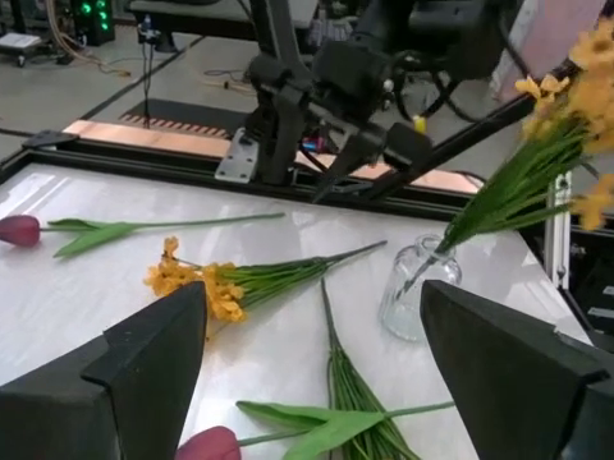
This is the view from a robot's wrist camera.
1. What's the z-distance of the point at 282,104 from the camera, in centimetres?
From the lens, the point at 282,104 is about 41.2 cm away.
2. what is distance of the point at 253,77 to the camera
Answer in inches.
The distance between the lens and the point at 253,77 is 16.1 in.
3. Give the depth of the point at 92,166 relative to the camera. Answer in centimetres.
The camera sees the point at 92,166 at a depth of 59.3 cm.
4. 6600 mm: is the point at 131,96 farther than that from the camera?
No.
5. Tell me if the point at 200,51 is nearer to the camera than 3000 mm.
No.
